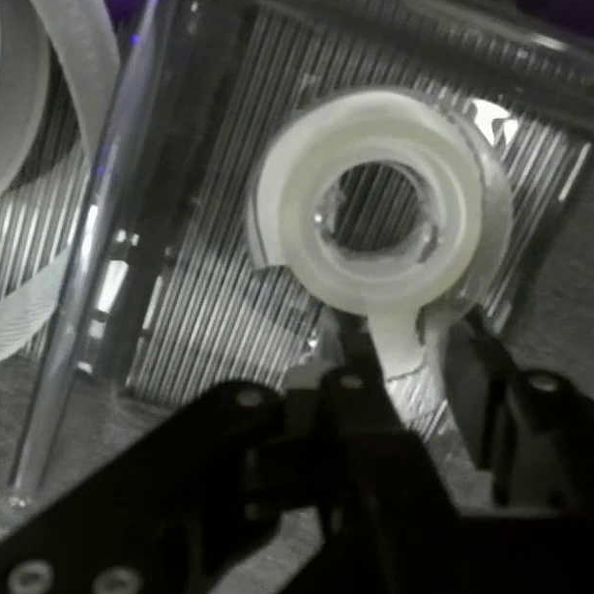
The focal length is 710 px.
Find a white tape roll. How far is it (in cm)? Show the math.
Pixel: (375, 126)
Endpoints: (283, 129), (458, 282)
Size in pixels = √((458 − 283)² + (282 − 129)²) = 232 px
Real size ≈ 5.3 cm
Distance = focal length × real size ÷ size in pixels = 710 × 5.3 ÷ 232 = 16.2 cm
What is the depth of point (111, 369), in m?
0.194
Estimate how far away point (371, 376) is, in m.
0.130
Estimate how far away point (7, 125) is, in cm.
13.5
